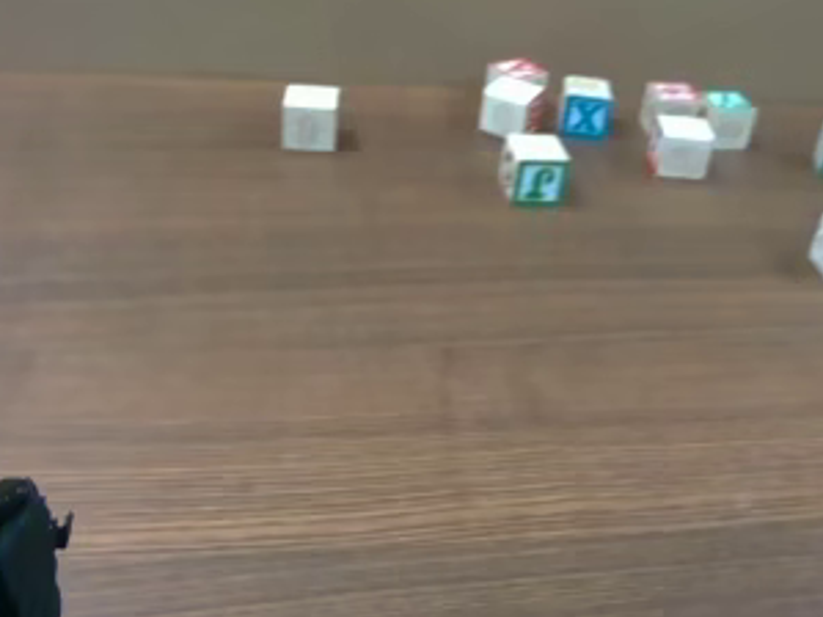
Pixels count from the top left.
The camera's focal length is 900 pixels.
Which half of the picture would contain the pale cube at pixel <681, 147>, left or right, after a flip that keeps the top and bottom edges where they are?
left
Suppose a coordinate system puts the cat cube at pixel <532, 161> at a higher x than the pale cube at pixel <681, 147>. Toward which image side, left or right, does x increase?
left
